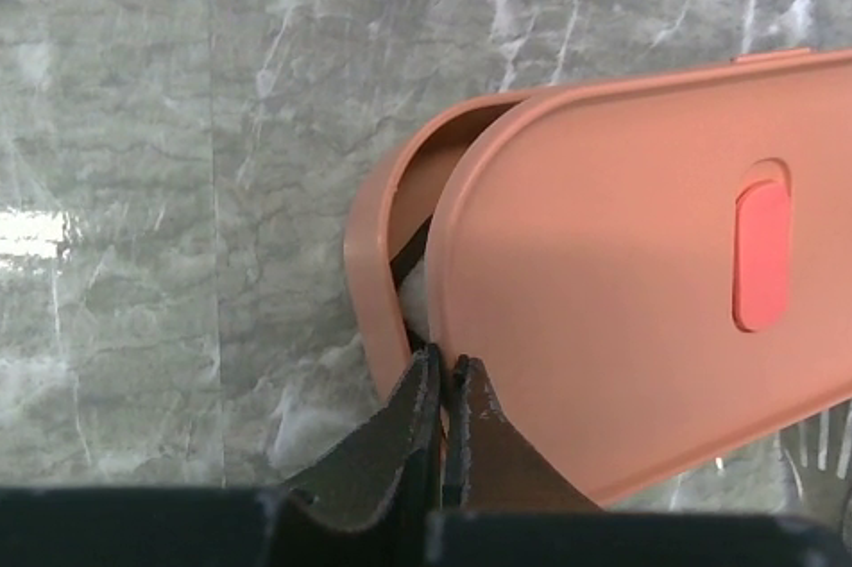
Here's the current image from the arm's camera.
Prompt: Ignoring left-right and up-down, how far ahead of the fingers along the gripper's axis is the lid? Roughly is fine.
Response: 34mm

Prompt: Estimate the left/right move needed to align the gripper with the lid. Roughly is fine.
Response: 56mm to the right

